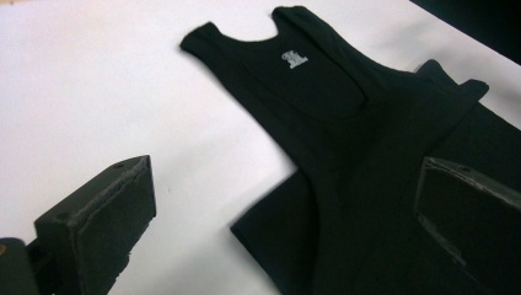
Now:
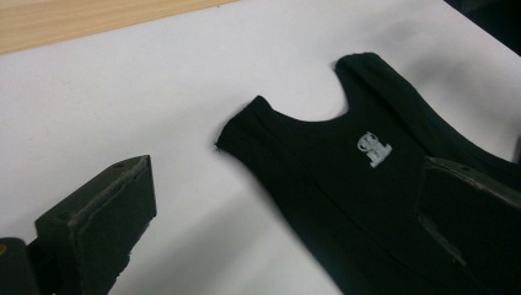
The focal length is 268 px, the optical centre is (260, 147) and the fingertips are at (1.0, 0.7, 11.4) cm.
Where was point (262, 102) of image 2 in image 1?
[212, 27]
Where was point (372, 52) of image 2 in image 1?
[301, 5]
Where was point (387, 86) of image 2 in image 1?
[310, 26]
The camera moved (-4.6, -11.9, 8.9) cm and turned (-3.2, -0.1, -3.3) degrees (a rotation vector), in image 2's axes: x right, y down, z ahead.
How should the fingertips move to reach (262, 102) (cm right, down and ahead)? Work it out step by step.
Same point in image 1: (212, 27)
Lens distortion: small
Corrected for the turn = (212, 27) rotated by (3.2, 0.1, 3.3) degrees = (219, 6)
Disparity in y = 6 - 102 = -96 px
Pixels from centre = 6 - 147 = -141 px
Depth = (focal length * move down - pixels from centre * move ahead) / disparity = (268 * (-11.9) - (-141) * 8.9) / (-96) = (-3189.2 - (-1254.9)) / (-96) = -1934.3 / (-96) = 20.1 cm
Right of the camera = (x - centre x) * depth / focal length = (262 - 260) * 20.1 / 268 = 0.2 cm
Down from the camera = (y - centre y) * depth / focal length = (102 - 147) * 20.1 / 268 = -3.4 cm
Offset = (right, down, depth) - fingertips = (0.2, -3.4, 20.1) - (1.0, 0.7, 11.4) = (-0.8, -4.1, 8.7) cm
Between the fingers? no
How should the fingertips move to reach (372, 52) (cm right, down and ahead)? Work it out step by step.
Same point in image 1: (301, 5)
Lens distortion: small
Corrected for the turn = (301, 5) rotated by (3.2, 0.1, 3.3) degrees = (312, -12)
Disparity in y = -12 - 52 = -64 px
Pixels from centre = -12 - 147 = -159 px
Depth = (focal length * move down - pixels from centre * move ahead) / disparity = (268 * (-11.9) - (-159) * 8.9) / (-64) = (-3189.2 - (-1415.1)) / (-64) = -1774.1 / (-64) = 27.7 cm
Right of the camera: about 11.7 cm
Down from the camera: about -10.0 cm
Offset = (right, down, depth) - fingertips = (11.7, -10.0, 27.7) - (1.0, 0.7, 11.4) = (10.7, -10.7, 16.3) cm
Between the fingers? no
